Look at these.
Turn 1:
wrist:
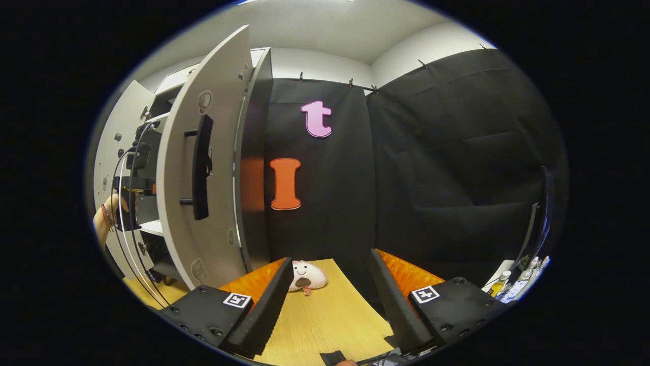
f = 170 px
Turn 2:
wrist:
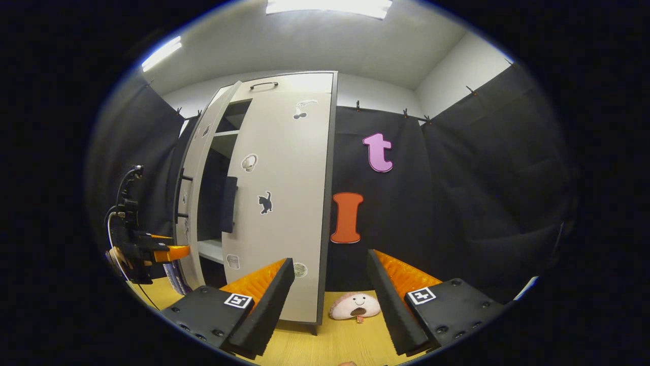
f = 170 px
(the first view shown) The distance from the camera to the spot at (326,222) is 899 mm.
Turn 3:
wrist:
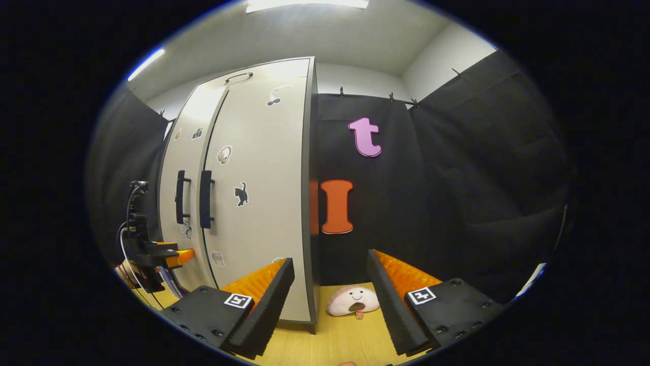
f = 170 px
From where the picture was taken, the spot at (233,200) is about 304 mm away.
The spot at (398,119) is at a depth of 958 mm.
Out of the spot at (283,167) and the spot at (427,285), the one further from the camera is the spot at (283,167).
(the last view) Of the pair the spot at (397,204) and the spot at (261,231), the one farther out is the spot at (397,204).
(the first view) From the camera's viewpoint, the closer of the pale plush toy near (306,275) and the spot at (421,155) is the pale plush toy near (306,275).
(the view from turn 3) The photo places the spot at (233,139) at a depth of 326 mm.
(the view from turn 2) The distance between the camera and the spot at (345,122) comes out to 1003 mm.
